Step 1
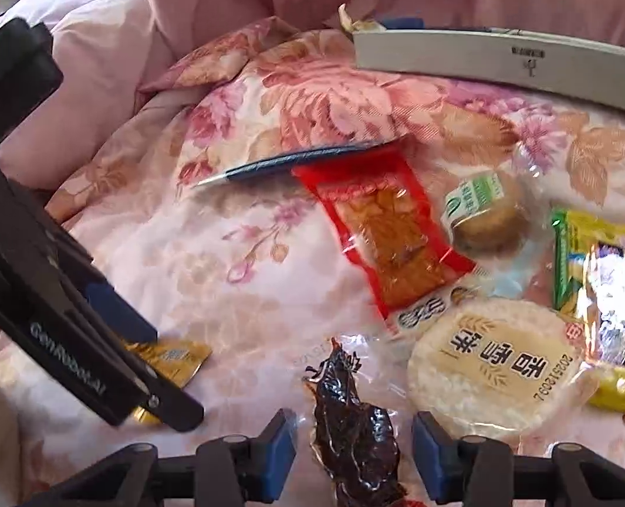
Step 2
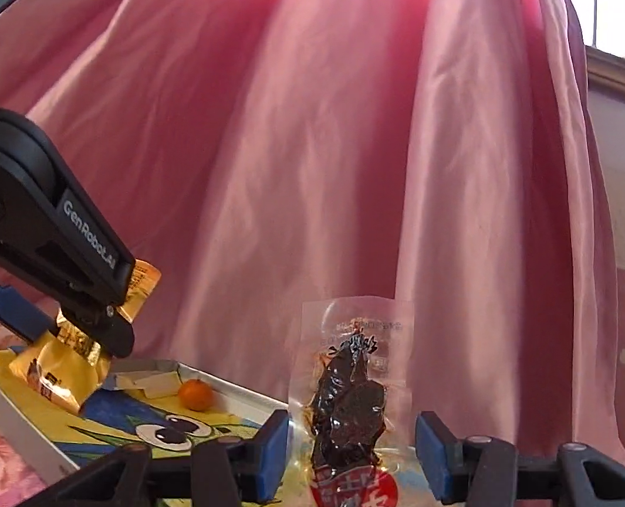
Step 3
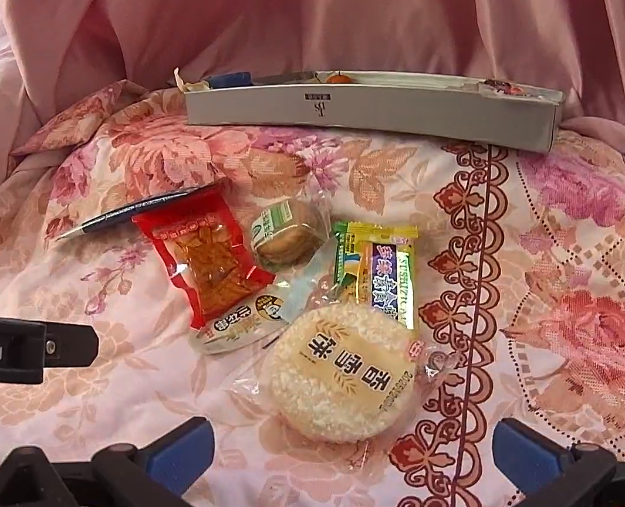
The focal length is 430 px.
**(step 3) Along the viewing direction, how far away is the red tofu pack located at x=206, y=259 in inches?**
roughly 12 in

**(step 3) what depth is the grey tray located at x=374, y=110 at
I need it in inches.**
roughly 13 in

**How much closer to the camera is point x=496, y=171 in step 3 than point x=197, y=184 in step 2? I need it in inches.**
12 in

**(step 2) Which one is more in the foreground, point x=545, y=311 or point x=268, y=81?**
point x=545, y=311

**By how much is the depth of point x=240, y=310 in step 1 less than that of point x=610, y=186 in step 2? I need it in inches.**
8 in

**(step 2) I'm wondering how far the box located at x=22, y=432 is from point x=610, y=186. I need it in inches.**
roughly 25 in

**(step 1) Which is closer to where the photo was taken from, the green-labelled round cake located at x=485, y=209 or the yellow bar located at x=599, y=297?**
the yellow bar

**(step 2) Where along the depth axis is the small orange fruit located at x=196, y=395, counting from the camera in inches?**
roughly 16 in

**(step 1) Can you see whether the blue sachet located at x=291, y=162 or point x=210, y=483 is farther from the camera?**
the blue sachet located at x=291, y=162

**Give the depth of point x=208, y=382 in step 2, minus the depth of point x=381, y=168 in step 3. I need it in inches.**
5 in

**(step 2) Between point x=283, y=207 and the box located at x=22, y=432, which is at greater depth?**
point x=283, y=207

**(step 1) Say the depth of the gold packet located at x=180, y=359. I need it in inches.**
roughly 9 in

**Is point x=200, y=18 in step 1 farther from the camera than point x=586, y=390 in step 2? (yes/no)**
yes

